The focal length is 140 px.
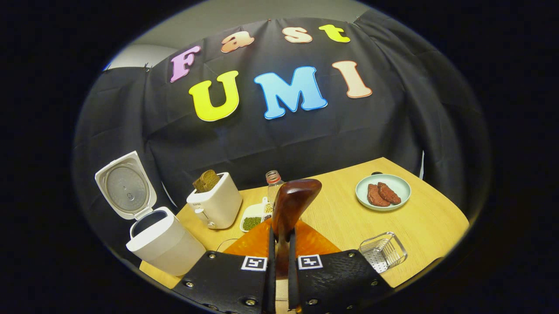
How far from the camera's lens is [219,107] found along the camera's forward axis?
704 mm

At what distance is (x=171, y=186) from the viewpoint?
81.3cm

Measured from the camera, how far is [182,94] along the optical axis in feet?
2.14

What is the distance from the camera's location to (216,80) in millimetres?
653

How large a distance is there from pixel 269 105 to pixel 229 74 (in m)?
0.35

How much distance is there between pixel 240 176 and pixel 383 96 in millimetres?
1035

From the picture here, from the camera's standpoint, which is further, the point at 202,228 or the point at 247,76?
the point at 247,76

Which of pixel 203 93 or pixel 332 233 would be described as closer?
pixel 332 233

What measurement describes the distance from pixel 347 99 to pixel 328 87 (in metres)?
0.13

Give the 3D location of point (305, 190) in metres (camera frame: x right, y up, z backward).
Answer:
(0.015, -0.021, -0.081)

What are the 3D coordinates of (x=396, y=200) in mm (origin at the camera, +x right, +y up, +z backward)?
(353, -142, -299)

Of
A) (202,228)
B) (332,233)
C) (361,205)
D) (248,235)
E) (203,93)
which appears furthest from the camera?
(203,93)

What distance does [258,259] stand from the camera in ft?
0.20

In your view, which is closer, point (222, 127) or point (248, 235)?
point (248, 235)

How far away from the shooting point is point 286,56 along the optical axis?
1.963ft

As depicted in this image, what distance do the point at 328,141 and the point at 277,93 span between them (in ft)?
1.32

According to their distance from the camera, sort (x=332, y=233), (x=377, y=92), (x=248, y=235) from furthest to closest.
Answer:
(x=377, y=92) → (x=332, y=233) → (x=248, y=235)

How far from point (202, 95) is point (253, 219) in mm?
806

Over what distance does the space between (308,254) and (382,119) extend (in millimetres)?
847

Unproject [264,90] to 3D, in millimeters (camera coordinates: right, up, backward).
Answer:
(-85, 421, -671)

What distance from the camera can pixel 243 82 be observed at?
26.08 inches

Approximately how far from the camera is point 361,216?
333mm

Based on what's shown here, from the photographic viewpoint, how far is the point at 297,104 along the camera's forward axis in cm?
68.1
